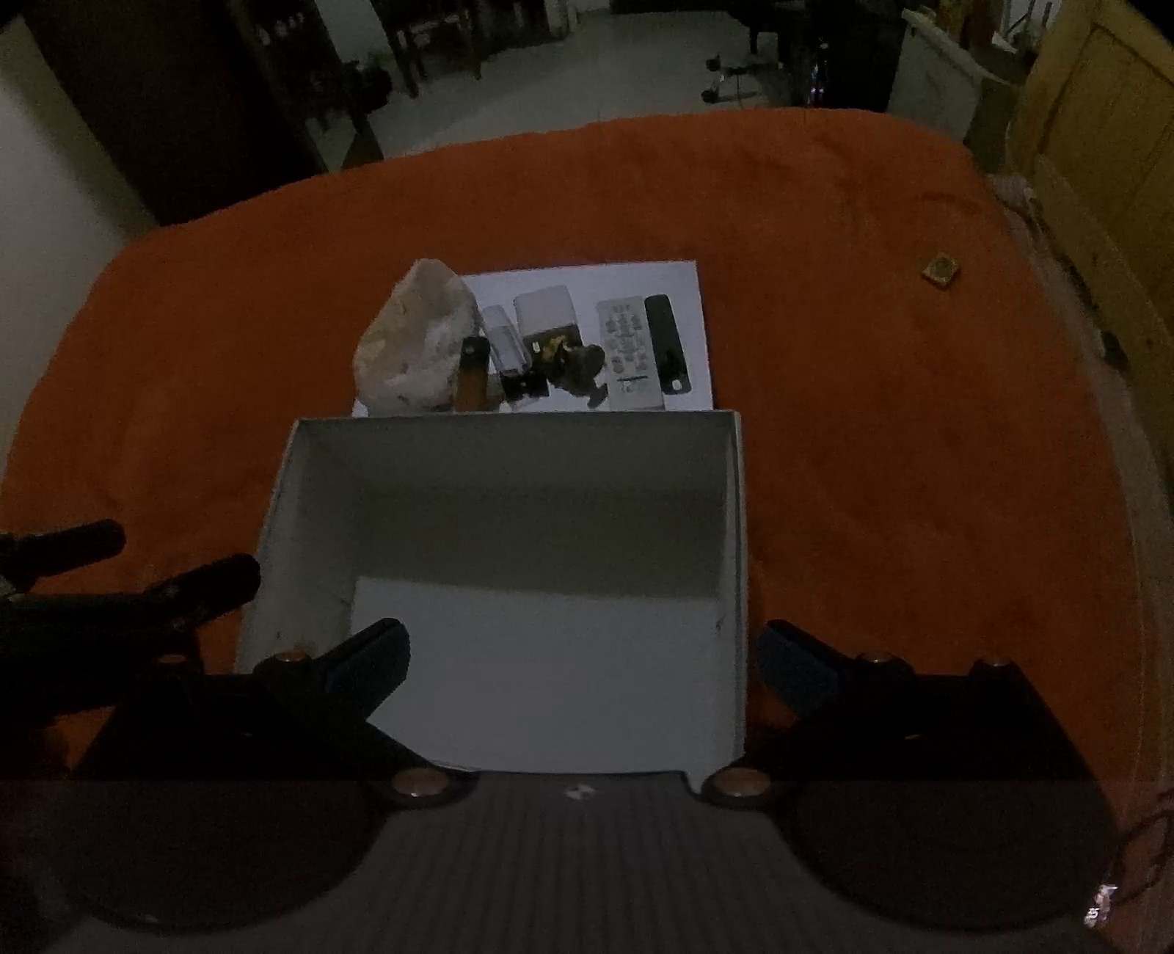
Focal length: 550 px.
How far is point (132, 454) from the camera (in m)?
0.643
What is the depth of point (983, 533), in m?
0.419
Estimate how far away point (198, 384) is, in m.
0.683
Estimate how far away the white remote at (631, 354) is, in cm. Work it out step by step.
Real span ≈ 4.9 cm
Edges: (605, 358), (653, 352)
Apparent span = √((653 - 605)² + (358 - 352)²) = 48 px
Distance = focal length · real span / apparent span = 550 · 4.9 / 48 = 56.1 cm
